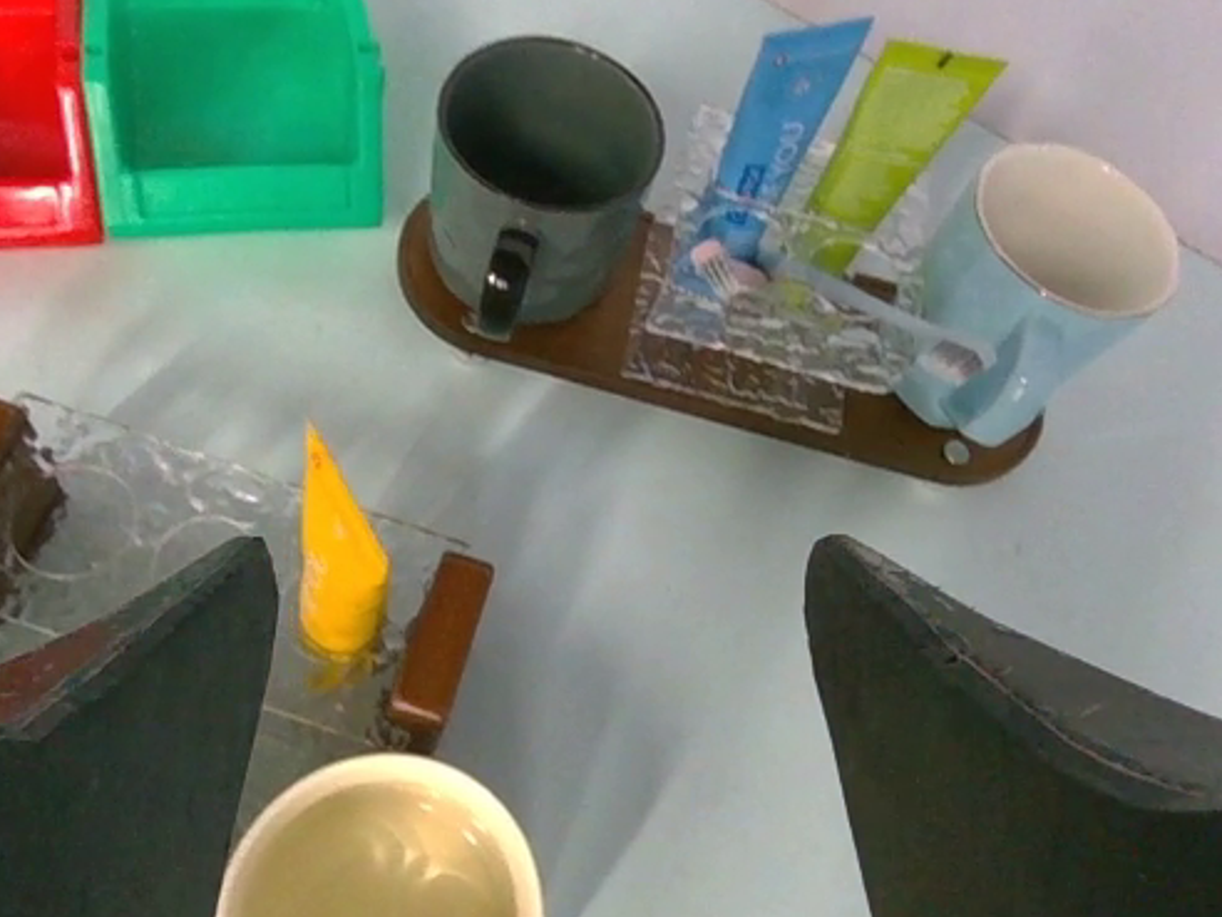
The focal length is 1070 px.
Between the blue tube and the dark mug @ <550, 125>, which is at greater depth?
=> the dark mug
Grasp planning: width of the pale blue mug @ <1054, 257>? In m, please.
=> 0.075 m
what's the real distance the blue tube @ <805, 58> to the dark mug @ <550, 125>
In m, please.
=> 0.125 m
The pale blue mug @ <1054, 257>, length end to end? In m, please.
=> 0.121 m
